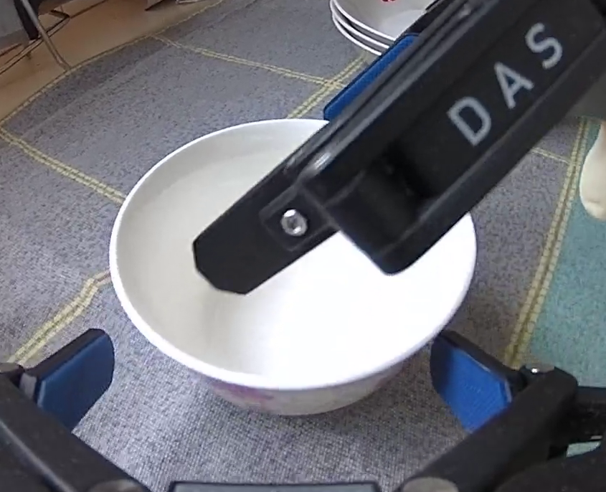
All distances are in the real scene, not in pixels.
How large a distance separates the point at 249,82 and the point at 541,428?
0.960ft

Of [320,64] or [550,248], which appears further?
[320,64]

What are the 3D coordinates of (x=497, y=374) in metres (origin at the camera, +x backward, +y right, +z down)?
(-0.110, 0.043, 0.028)

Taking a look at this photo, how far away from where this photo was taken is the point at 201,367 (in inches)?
4.90

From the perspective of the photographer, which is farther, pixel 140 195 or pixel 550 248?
pixel 550 248

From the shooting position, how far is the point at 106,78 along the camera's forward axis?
338 mm

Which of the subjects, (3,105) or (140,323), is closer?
(140,323)

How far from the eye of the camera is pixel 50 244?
0.226 meters

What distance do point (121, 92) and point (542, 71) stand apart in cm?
30.6

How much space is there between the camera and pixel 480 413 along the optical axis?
11.4cm

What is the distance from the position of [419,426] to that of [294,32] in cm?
31.5

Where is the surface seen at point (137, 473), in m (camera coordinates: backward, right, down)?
(-0.156, -0.052, 0.074)

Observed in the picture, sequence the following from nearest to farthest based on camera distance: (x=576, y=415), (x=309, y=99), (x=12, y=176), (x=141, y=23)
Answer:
(x=576, y=415)
(x=12, y=176)
(x=309, y=99)
(x=141, y=23)

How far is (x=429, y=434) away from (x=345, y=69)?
24.9cm

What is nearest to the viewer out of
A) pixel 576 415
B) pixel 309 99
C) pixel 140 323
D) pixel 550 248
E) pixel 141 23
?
pixel 576 415

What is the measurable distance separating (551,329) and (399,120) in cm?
16.1

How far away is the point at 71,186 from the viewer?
25.7 centimetres

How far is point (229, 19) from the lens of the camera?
40.5 centimetres

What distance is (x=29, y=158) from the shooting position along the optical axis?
0.275 meters

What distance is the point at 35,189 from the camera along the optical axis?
256mm

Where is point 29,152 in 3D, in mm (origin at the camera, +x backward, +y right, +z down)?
(-279, -159, -53)

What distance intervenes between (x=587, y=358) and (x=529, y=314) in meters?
0.031

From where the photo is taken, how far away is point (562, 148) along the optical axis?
279 mm
